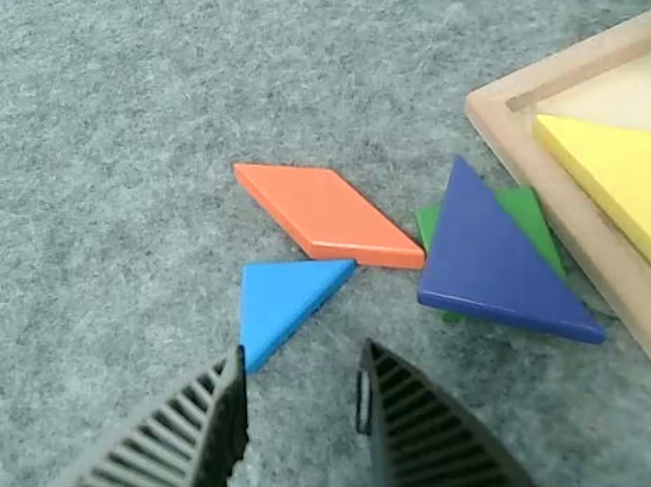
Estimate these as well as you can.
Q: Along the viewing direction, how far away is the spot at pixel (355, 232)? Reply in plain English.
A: From the lens, the spot at pixel (355, 232) is about 18.3 centimetres away.
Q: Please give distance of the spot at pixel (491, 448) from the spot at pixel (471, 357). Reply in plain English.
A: Measured point to point, the spot at pixel (491, 448) and the spot at pixel (471, 357) are 7.4 centimetres apart.
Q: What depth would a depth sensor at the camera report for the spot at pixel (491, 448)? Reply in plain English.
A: Looking through the camera, the spot at pixel (491, 448) is about 9.7 centimetres away.
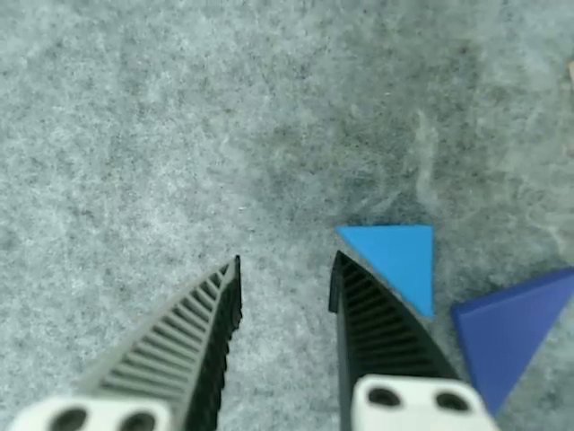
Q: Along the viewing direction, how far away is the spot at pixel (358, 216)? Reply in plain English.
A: From the lens, the spot at pixel (358, 216) is about 14.7 centimetres away.
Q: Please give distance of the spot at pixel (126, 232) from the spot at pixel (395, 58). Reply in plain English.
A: Measured point to point, the spot at pixel (126, 232) and the spot at pixel (395, 58) are 11.1 centimetres apart.
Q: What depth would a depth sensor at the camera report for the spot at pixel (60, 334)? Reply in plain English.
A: Looking through the camera, the spot at pixel (60, 334) is about 15.1 centimetres away.
